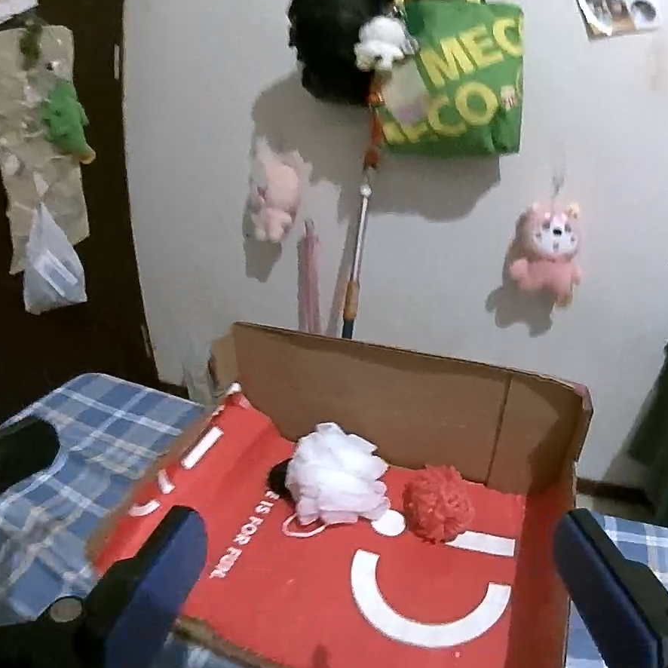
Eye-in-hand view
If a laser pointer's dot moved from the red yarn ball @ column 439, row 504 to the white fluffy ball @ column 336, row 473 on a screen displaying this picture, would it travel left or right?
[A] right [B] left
B

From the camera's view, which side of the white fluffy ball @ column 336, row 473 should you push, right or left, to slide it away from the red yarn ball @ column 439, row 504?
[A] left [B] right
B

